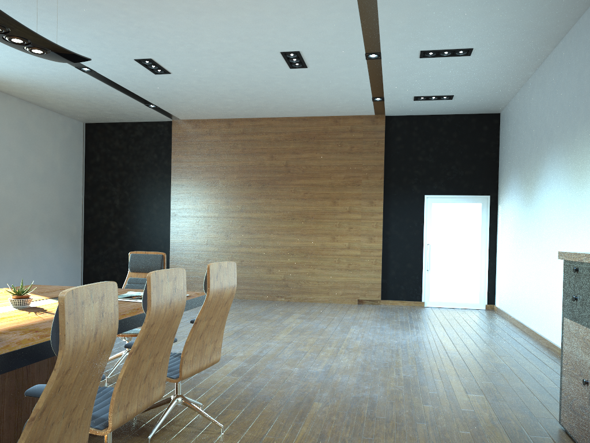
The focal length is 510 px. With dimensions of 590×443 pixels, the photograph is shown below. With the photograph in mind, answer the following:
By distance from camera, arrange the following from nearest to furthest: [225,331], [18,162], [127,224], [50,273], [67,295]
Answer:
[67,295] → [225,331] → [18,162] → [50,273] → [127,224]

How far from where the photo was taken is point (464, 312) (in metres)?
9.20

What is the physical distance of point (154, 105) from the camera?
31.5 feet

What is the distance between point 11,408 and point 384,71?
249 inches

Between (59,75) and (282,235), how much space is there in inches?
190

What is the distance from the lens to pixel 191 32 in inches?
240

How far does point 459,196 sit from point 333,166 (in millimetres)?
2481

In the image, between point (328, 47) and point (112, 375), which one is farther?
point (328, 47)

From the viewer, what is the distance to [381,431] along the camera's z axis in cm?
343

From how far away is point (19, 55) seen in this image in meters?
7.03

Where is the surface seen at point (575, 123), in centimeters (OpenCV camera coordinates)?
(305, -132, 556)

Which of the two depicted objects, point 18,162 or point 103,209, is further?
point 103,209

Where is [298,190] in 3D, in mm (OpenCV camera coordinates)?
(75, -1105, 10260)

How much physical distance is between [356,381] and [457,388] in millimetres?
884

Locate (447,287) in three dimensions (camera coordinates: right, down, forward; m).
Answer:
(2.95, 0.82, 9.85)

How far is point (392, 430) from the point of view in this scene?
11.3 feet

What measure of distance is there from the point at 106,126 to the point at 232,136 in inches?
116

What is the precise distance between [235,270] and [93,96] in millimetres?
6982

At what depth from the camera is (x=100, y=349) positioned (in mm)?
1772

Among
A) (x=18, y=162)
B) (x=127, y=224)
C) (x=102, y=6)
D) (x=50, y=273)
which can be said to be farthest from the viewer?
(x=127, y=224)

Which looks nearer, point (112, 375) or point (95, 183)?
point (112, 375)

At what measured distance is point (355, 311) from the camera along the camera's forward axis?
9.13m

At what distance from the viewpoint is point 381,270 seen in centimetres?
996
